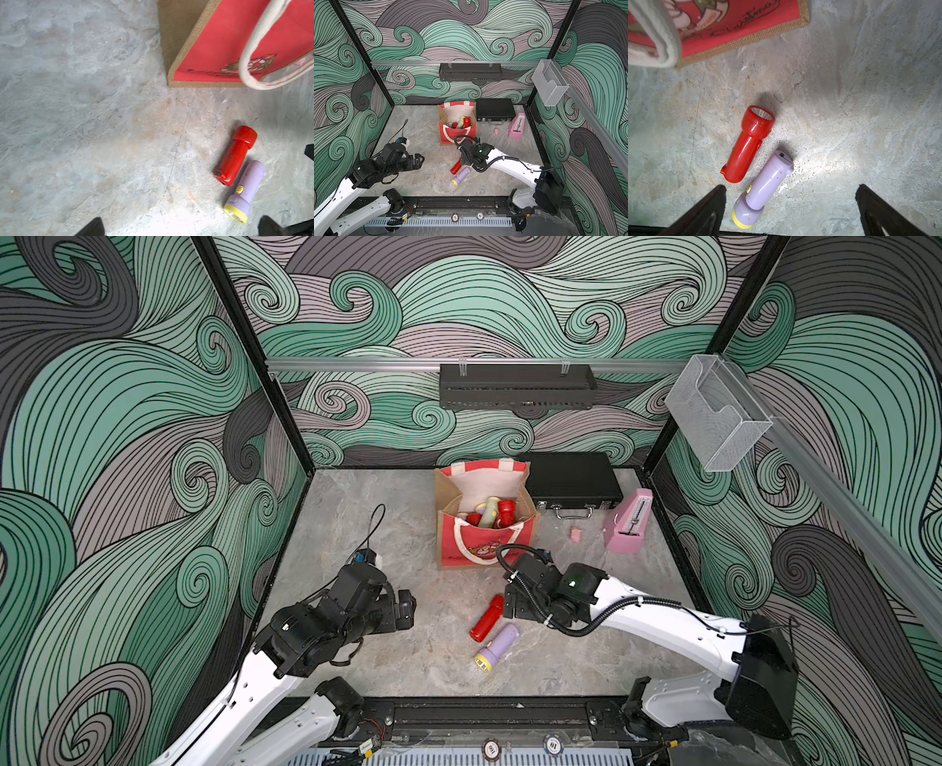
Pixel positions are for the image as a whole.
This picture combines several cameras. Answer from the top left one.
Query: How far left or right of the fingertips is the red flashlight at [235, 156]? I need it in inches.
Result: From here, 4.4 in to the right.
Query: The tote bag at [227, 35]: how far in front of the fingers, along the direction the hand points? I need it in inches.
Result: Around 7.4 in to go.
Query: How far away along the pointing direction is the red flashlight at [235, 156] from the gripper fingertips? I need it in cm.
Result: The red flashlight at [235, 156]: 20.0 cm.
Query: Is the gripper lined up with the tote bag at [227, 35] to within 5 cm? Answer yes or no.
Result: No
